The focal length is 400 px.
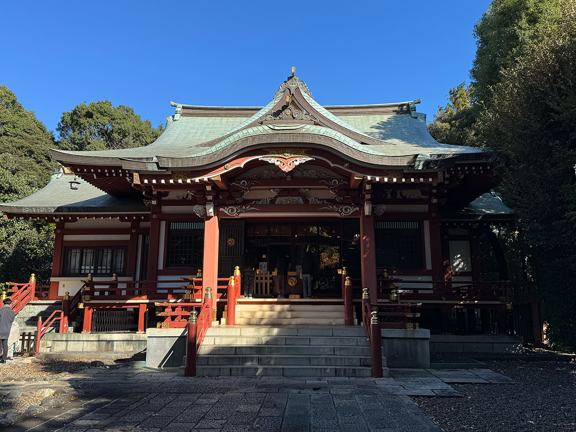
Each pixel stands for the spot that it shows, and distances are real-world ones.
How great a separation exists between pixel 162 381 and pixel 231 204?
541 centimetres

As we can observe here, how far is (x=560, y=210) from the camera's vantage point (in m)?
9.18

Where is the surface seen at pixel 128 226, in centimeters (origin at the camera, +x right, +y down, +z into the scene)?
(-604, 41, 1505)

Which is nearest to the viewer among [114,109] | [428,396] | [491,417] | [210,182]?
[491,417]

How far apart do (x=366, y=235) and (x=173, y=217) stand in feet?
21.0

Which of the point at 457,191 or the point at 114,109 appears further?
the point at 114,109

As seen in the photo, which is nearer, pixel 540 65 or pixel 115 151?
pixel 540 65

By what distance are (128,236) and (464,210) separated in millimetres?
12342

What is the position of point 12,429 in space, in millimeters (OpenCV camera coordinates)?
(-3360, 2610, 4859)

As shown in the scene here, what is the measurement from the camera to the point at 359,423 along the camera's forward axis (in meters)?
5.09

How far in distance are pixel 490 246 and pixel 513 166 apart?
37.1ft

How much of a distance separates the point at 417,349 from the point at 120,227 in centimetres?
1143

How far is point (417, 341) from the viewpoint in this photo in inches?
352

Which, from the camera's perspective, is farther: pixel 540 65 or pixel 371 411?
pixel 540 65

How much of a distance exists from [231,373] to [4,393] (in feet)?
12.7

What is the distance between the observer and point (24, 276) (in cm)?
2044

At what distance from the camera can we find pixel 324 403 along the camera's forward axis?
5.99 m

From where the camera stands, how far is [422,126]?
54.2 feet

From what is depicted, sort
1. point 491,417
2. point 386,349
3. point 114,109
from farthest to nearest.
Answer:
point 114,109 → point 386,349 → point 491,417

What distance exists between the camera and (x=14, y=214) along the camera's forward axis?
45.6 feet

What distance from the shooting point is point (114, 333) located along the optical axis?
11438 millimetres

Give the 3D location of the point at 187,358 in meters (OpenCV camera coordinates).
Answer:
(-2.05, 2.92, 8.16)

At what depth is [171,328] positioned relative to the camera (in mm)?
9203
